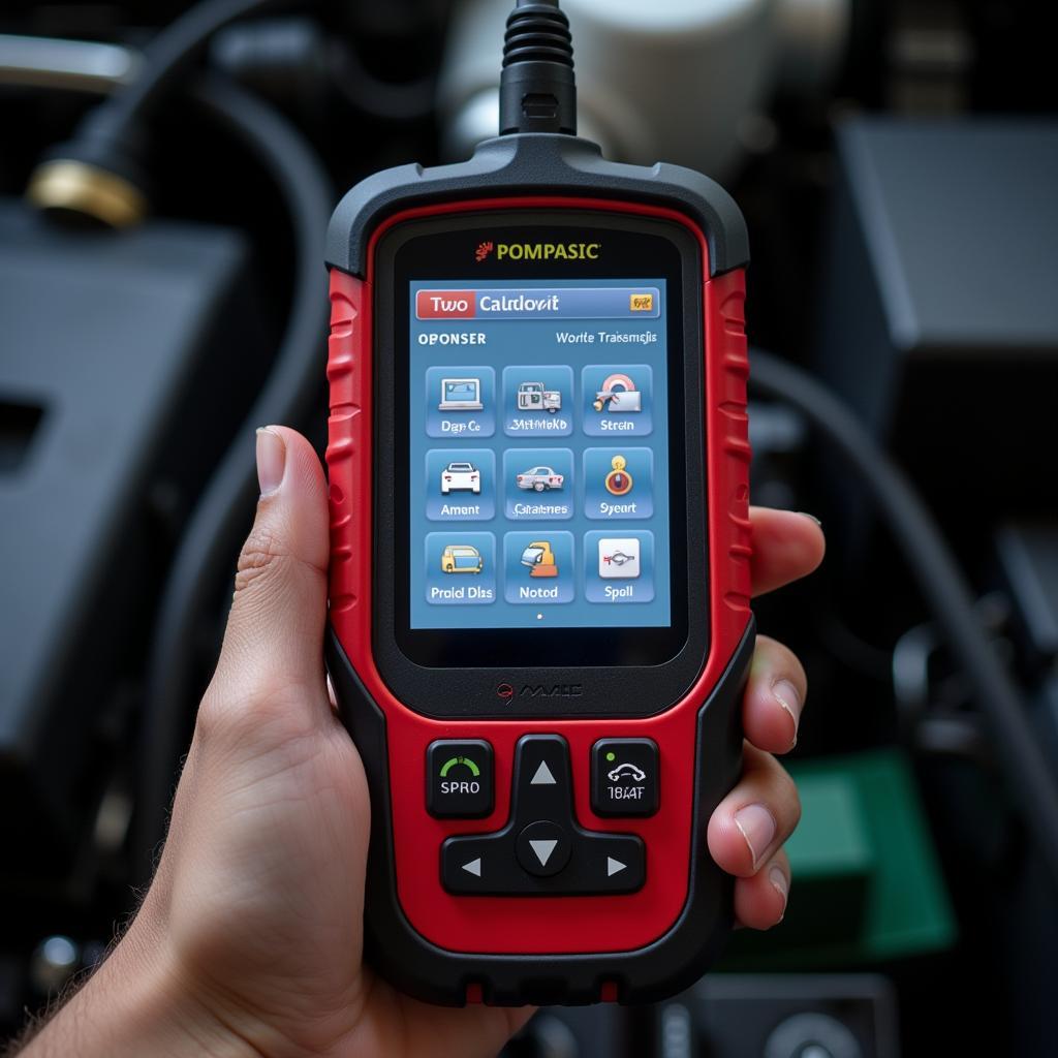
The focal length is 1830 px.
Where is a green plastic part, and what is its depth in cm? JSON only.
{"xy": [856, 873], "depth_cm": 51.3}
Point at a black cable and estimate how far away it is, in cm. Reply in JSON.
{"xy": [235, 466], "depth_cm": 53.0}
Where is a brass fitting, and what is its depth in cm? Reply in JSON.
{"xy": [87, 192], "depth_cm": 56.1}
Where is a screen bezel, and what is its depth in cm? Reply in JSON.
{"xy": [568, 651], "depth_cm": 44.2}
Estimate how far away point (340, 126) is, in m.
0.67
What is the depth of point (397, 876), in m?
0.43
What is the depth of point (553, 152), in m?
0.44
